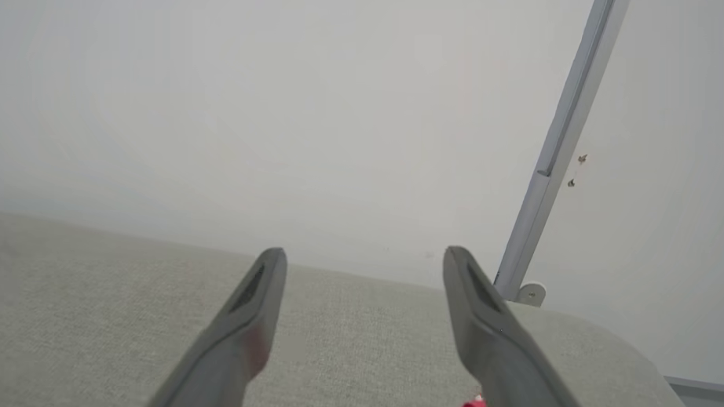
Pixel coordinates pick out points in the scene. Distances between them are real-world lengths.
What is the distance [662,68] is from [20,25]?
32.43 inches

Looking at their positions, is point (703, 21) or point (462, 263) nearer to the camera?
point (462, 263)

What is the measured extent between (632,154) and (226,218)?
1.948 feet

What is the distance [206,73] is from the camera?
0.476 meters

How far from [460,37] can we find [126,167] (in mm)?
479

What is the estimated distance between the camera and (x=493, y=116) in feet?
1.663

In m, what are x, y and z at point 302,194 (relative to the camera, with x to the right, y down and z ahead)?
(-0.084, -0.014, 0.549)

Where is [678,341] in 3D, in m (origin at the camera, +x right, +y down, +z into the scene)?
(0.572, 0.251, 0.703)

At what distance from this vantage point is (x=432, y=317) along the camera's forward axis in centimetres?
38.8

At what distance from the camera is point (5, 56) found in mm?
465

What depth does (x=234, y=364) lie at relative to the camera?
0.240 feet

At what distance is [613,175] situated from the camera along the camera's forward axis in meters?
0.567

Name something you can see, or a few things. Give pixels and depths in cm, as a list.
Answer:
- wall rail [575, 104]: 50.4 cm

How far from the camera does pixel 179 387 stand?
0.212ft

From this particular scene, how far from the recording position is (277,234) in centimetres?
57.4

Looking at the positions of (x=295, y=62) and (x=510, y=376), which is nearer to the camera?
(x=510, y=376)

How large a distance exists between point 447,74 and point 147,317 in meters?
0.417

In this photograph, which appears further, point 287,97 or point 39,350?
point 287,97
